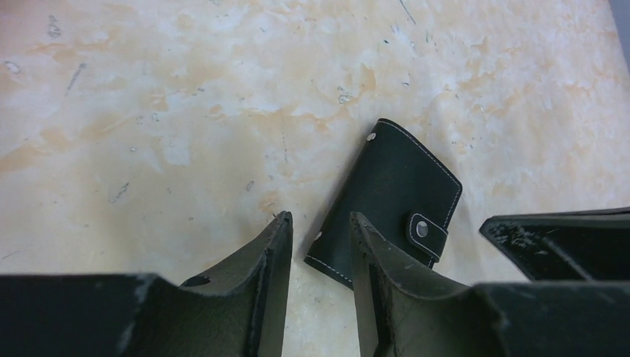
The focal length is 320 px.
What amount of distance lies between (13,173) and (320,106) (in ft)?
0.506

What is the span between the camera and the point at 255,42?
0.192 metres

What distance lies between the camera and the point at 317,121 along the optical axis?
0.665ft

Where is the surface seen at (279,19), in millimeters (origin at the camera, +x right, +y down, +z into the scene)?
(-25, -100, 201)

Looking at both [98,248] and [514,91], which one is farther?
[514,91]

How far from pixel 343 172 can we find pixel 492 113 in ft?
0.545

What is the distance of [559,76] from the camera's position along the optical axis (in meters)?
0.341

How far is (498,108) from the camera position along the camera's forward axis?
286mm

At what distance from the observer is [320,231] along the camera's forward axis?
184mm

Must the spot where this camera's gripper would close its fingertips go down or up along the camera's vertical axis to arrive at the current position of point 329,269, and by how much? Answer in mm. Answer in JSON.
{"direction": "down", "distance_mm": 30}

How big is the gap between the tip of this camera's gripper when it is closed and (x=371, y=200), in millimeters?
52

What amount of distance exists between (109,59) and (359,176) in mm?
145

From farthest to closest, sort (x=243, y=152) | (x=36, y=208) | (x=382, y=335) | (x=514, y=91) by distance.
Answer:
1. (x=514, y=91)
2. (x=243, y=152)
3. (x=36, y=208)
4. (x=382, y=335)

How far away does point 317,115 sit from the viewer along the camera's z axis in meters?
0.203

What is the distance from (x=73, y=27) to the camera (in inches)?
5.96

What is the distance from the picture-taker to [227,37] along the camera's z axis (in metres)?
0.184

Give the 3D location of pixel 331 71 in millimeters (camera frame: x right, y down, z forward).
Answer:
(8, -71, 212)

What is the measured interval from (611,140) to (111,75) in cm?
49.5

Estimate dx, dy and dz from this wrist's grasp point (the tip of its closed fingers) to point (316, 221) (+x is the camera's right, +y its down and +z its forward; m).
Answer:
(-0.002, 0.006, 0.044)

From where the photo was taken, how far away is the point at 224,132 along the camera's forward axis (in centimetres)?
17.6

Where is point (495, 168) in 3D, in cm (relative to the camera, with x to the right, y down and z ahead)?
(15.1, -0.9, 27.3)

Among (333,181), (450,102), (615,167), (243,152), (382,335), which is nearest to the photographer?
(382,335)

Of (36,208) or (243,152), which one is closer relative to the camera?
(36,208)

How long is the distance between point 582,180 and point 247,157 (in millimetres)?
350

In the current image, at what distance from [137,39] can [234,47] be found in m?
0.050

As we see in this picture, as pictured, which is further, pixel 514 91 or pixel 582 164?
pixel 582 164

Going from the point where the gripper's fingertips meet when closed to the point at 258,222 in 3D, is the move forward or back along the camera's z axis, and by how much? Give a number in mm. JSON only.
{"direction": "forward", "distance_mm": 28}
